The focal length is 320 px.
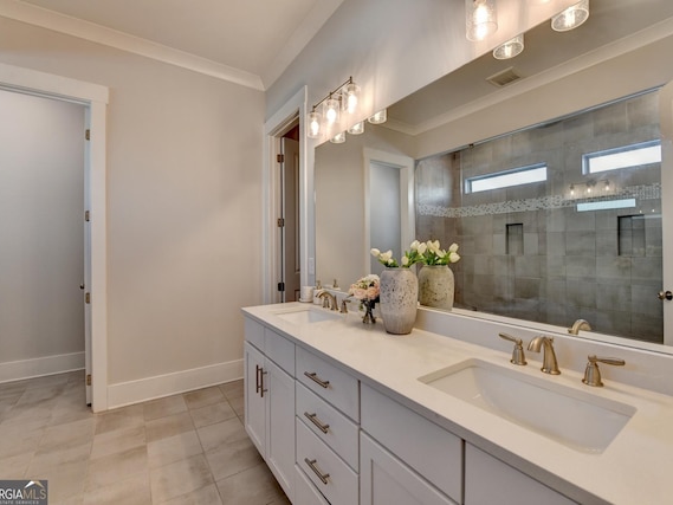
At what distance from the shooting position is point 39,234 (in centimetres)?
309

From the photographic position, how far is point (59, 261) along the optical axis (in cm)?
318

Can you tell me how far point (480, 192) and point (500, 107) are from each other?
0.31m

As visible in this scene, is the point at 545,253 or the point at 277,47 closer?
the point at 545,253

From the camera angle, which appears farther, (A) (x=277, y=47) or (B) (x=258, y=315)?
(A) (x=277, y=47)

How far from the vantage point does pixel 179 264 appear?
107 inches

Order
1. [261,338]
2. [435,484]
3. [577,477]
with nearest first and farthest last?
1. [577,477]
2. [435,484]
3. [261,338]

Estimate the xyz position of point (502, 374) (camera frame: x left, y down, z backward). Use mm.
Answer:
(-502, 369, -937)

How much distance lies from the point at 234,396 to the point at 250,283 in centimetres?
97

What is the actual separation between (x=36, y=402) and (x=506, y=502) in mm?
3322

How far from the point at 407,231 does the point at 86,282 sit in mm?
2415

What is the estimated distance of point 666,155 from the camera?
30.7 inches

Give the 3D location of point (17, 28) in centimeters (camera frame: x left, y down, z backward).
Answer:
(211, -148, -221)

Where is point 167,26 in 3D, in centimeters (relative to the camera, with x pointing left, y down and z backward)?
(121, -162, -234)

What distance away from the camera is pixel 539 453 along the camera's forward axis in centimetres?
53

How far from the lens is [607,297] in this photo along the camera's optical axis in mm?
891

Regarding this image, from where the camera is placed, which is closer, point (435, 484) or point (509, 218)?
point (435, 484)

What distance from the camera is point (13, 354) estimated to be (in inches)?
118

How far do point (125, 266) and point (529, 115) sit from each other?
2771 mm

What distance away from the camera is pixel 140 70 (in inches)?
101

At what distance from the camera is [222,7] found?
6.96 ft

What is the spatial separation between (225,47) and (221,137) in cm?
69

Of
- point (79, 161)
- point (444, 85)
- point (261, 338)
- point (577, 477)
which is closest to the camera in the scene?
point (577, 477)
